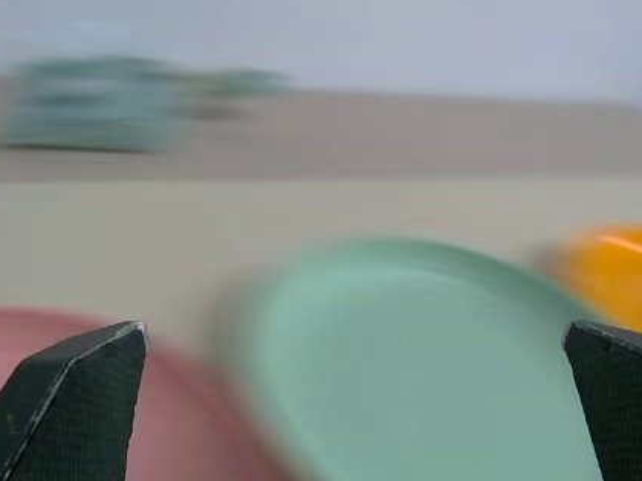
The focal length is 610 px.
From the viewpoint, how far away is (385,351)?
0.29 metres

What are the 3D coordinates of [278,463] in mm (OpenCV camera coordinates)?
(-15, 79, 208)

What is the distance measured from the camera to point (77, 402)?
0.07m

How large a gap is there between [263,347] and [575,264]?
0.24m

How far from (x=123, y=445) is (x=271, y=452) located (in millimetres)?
129

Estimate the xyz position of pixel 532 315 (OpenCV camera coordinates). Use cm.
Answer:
(11.5, 4.1, 33.0)

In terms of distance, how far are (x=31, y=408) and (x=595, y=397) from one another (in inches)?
3.18

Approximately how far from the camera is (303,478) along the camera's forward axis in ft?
0.69

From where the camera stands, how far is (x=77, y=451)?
71mm

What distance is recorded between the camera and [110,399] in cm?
8.4

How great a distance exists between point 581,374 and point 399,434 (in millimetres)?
161

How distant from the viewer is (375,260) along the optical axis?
1.118 feet

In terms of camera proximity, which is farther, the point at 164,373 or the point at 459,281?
the point at 459,281

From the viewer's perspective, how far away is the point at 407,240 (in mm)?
351

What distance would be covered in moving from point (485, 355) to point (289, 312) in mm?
102

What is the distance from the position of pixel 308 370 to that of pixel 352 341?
0.111 feet

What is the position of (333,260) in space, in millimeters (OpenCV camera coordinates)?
(7, 11, 327)

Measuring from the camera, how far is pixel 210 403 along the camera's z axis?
223 millimetres

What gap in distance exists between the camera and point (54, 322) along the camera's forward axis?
241 mm
